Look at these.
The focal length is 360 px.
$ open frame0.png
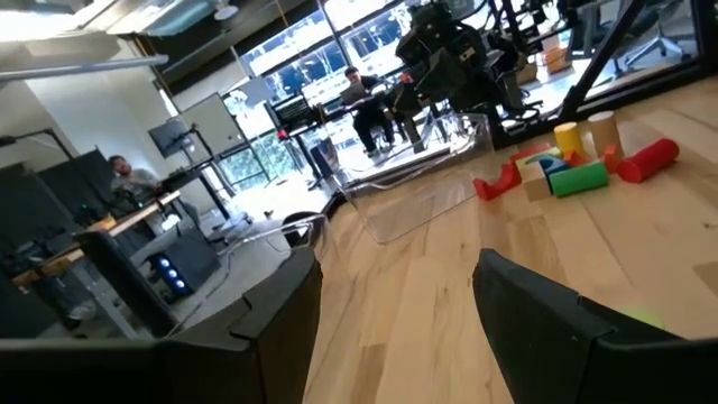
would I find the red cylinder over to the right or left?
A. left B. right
B
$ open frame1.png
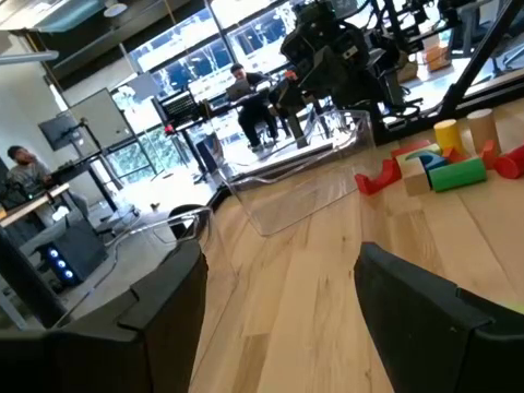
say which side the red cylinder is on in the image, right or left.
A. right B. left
A
